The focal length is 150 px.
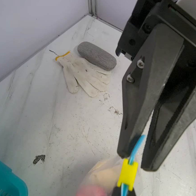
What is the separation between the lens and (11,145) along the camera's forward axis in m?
0.45

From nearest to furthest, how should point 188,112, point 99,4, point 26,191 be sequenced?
point 188,112 < point 26,191 < point 99,4

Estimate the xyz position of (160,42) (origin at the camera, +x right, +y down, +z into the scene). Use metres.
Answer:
(0.041, -0.033, 0.095)

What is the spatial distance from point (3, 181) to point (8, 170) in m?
0.11

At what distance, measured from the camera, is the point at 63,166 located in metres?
0.42

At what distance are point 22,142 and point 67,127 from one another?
122mm

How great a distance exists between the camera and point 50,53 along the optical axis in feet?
2.10

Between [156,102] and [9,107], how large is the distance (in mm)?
522

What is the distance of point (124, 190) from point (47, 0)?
2.222 feet

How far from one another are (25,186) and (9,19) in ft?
1.53

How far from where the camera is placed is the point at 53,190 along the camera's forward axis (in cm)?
38.7

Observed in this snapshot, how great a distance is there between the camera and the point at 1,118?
1.635 feet

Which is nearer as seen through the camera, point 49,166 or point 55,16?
point 49,166

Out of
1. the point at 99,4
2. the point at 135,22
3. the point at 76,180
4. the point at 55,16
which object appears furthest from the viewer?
the point at 99,4

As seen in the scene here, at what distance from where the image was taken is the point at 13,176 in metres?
0.32

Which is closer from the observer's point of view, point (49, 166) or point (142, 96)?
point (142, 96)

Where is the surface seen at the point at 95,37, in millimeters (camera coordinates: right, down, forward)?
(-4, -243, 691)

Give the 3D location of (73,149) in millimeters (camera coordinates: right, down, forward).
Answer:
(-64, 137, 438)

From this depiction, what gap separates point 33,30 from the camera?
0.62m

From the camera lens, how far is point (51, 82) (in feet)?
1.85

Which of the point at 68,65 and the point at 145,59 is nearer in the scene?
the point at 145,59

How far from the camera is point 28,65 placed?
608mm

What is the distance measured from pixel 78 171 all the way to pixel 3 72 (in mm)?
422
